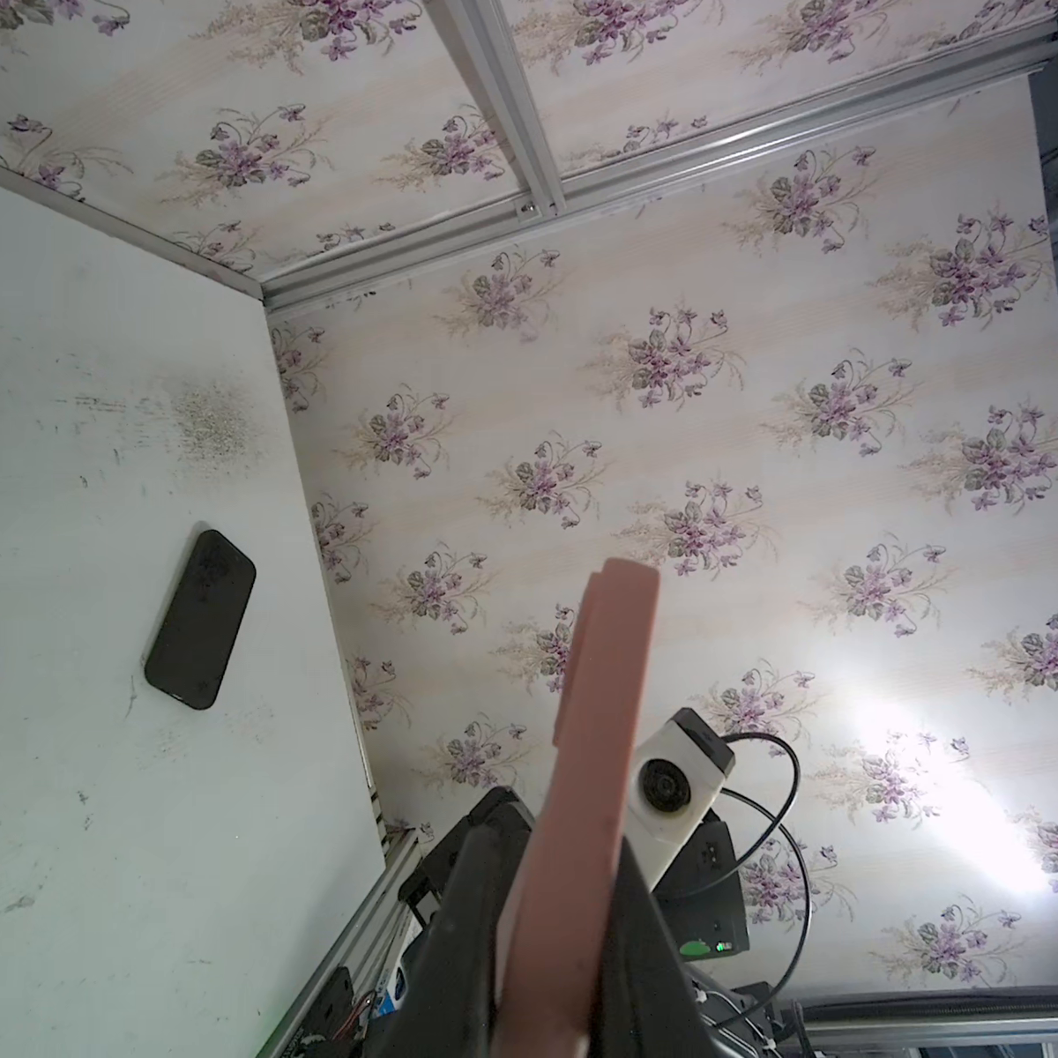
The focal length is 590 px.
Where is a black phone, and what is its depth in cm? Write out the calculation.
Pixel: (185, 666)
Edges: (173, 696), (235, 546)
Apparent size = √((235 - 173)² + (696 - 546)²) = 162 px
Real size ≈ 14.8 cm
Distance = focal length × real size / apparent size = 590 × 14.8 / 162 = 53.9 cm
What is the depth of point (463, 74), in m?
0.536
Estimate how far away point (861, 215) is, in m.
0.716
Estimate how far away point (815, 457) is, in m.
0.754
